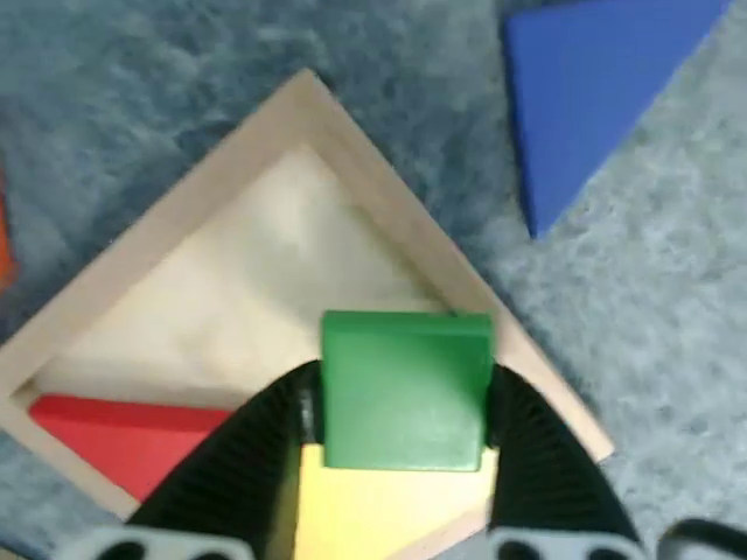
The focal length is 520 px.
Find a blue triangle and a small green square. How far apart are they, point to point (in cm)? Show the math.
Blue triangle: at (592, 61), depth ≈ 10.5 cm
Small green square: at (405, 376), depth ≈ 11.2 cm
Difference in the image plane ≈ 7.4 cm
Depth difference = 11.2 - 10.5 = 0.7 cm
Total distance = √(difference in the image plane² + depth difference²) = √(7.4² + 0.7²) = 7.4 cm
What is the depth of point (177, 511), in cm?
7.7
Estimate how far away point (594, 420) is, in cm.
13.6
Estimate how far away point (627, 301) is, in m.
0.132
